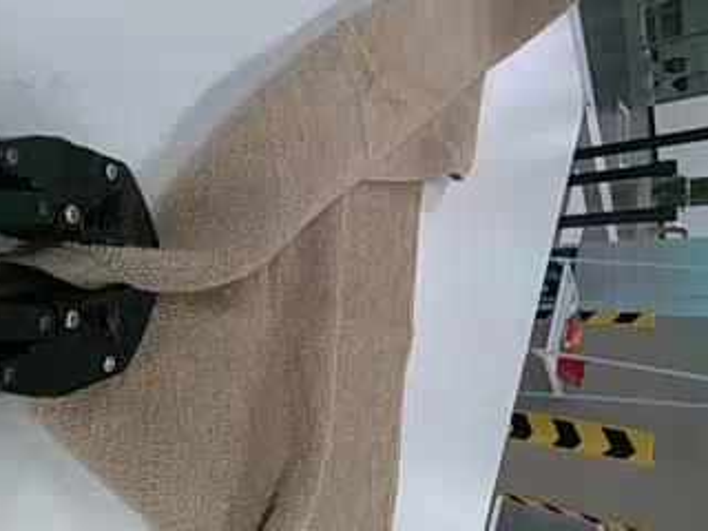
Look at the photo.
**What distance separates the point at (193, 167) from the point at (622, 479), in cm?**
240.6 cm

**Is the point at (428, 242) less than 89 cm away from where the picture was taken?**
Yes

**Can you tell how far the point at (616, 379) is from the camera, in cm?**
214.0 cm

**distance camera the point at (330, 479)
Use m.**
0.298 m

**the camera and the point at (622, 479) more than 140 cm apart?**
Yes

